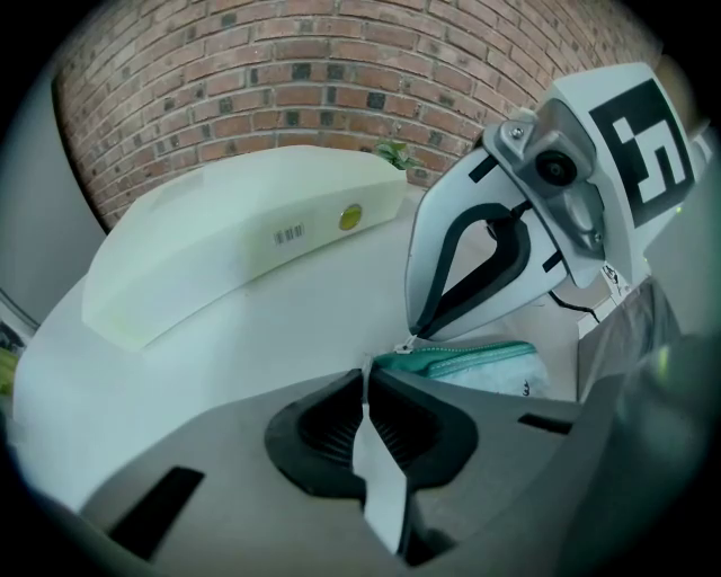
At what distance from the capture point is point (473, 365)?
10.3 centimetres

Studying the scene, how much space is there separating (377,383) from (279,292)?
0.105m

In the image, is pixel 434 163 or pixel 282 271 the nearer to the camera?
pixel 282 271

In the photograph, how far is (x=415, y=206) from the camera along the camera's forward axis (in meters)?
0.275

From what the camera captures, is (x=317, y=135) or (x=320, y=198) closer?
(x=320, y=198)

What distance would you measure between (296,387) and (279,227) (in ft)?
0.380

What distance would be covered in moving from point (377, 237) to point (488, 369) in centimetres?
17.4

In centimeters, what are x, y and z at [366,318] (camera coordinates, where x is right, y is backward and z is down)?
(0.4, -13.5, 2.5)

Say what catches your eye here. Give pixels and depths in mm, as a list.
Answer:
- barcode label [288,233]: 126 mm
- cream flat box [213,266]: 98 mm

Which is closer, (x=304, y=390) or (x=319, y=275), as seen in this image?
(x=304, y=390)

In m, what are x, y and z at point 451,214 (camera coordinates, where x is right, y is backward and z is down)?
(0.048, -0.080, -0.038)

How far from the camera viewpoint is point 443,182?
0.246 ft

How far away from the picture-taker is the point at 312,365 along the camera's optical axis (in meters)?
0.107

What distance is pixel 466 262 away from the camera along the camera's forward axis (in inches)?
7.89

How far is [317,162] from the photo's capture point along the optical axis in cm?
15.9

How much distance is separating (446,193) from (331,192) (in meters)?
0.094

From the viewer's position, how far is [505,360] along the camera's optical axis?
4.25 inches

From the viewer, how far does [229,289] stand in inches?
4.76
